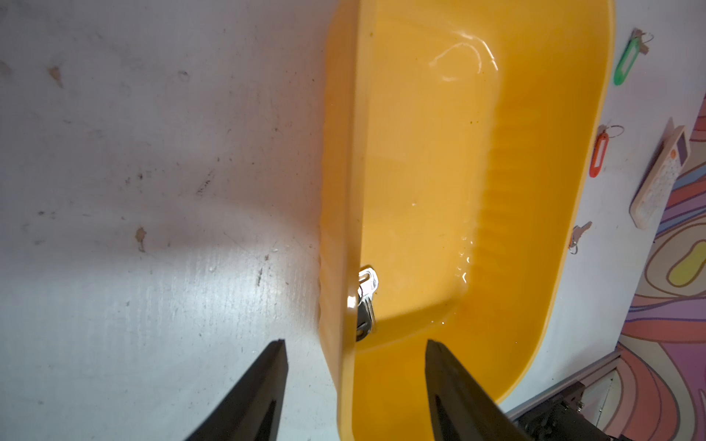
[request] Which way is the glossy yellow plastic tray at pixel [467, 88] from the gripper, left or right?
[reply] right
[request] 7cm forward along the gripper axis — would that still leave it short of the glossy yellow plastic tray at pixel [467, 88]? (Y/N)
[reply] Y
